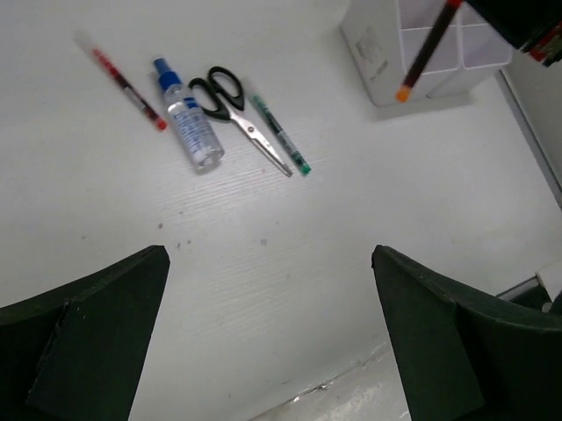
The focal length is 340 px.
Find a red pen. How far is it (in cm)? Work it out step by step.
Pixel: (82, 39)
Edge pixels: (76, 32), (164, 128)
Size in pixels = sqrt((164 - 76)^2 + (128 - 32)^2) = 130 px
Real size: about 14.6 cm
Depth = focal length * real size / size in pixels = 340 * 14.6 / 130 = 38.2 cm
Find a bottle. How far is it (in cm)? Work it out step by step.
Pixel: (188, 118)
Edge pixels: (156, 60), (213, 166)
Size in pixels = sqrt((213 - 156)^2 + (166 - 60)^2) = 120 px
Real size: about 13.1 cm
Depth = focal length * real size / size in pixels = 340 * 13.1 / 120 = 37.1 cm
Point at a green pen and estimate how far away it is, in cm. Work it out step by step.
Pixel: (256, 100)
Edge pixels: (244, 82), (307, 173)
Size in pixels = sqrt((307 - 244)^2 + (173 - 82)^2) = 111 px
Real size: about 13.6 cm
Depth = focal length * real size / size in pixels = 340 * 13.6 / 111 = 41.7 cm
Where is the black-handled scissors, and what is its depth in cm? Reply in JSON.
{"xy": [225, 111], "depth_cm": 39.3}
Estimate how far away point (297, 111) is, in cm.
43.0
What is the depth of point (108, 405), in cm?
10.0
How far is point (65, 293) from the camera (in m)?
0.09
